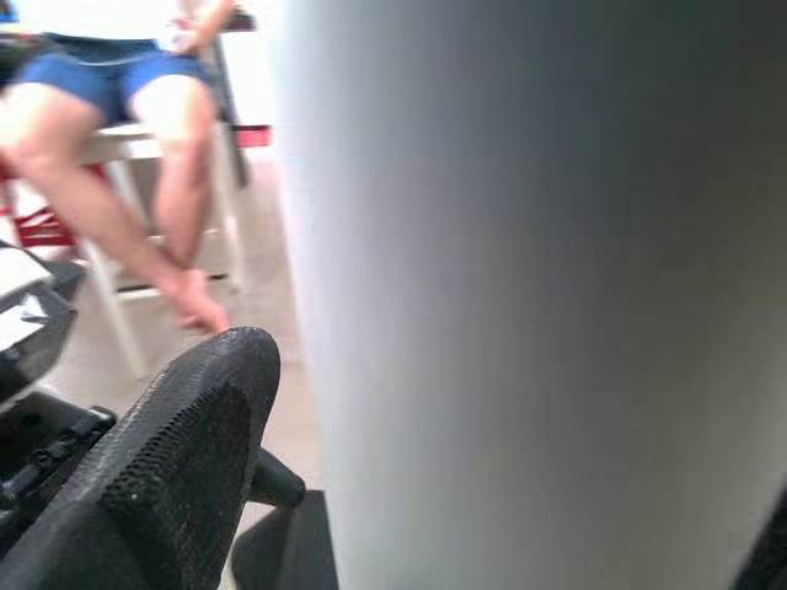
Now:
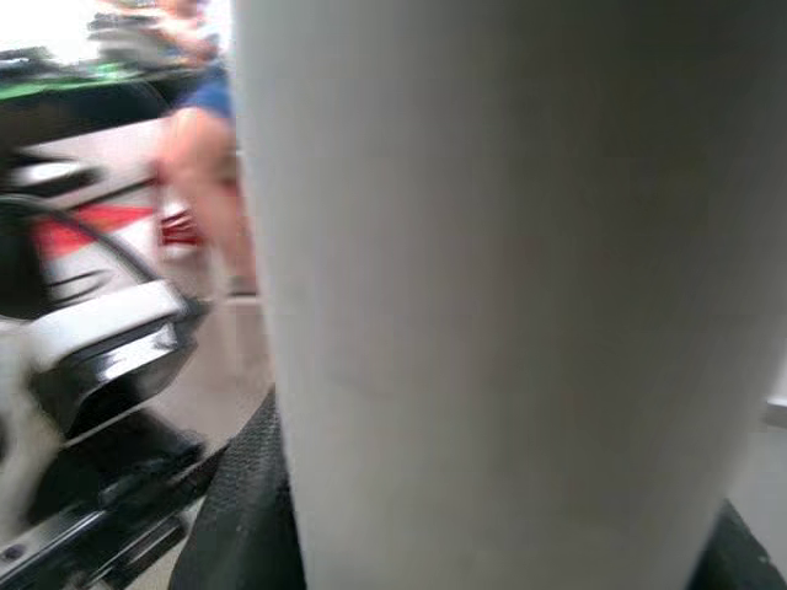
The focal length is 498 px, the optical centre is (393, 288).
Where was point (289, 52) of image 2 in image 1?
out of view
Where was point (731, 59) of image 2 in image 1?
out of view
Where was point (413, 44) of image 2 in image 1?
out of view
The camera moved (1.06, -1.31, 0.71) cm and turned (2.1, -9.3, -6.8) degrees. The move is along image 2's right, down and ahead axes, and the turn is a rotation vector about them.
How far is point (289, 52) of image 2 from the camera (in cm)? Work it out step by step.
Same point in image 1: out of view, so can't triangulate
Depth ≈ 4.5 cm
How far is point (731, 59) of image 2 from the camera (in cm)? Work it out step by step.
Same point in image 1: out of view, so can't triangulate
Depth ≈ 4.2 cm
